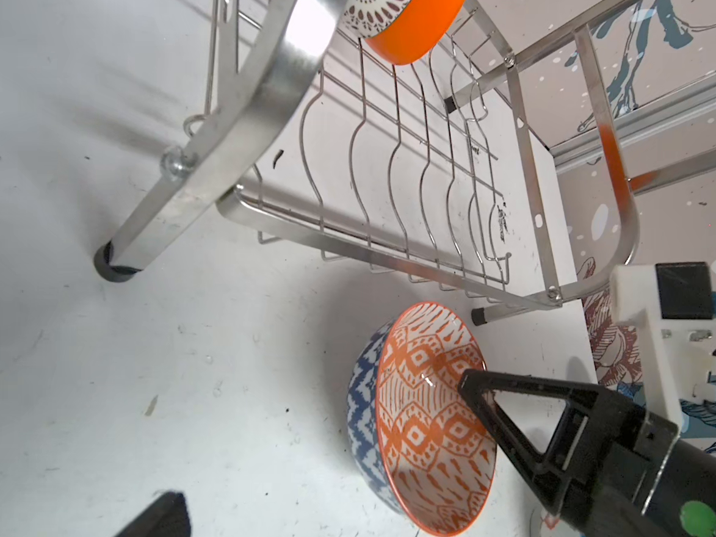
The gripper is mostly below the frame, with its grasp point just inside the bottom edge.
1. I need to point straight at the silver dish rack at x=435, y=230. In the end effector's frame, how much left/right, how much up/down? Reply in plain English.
The in-plane displacement from the gripper axis to the silver dish rack at x=435, y=230 amounts to 47 mm right and 45 mm down.
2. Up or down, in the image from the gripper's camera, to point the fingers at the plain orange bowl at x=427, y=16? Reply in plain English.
To aim directly at the plain orange bowl at x=427, y=16, the end effector must shift, in its own camera frame, up.
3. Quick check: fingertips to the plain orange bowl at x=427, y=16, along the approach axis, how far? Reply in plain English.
Looking down the gripper's axis, the fingertips are behind the plain orange bowl at x=427, y=16 by 201 mm.
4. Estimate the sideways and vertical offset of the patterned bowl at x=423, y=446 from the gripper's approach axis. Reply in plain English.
The in-plane displacement from the gripper axis to the patterned bowl at x=423, y=446 amounts to 25 mm right and 123 mm down.
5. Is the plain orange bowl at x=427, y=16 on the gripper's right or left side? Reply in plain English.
The plain orange bowl at x=427, y=16 is positioned to the gripper's right.
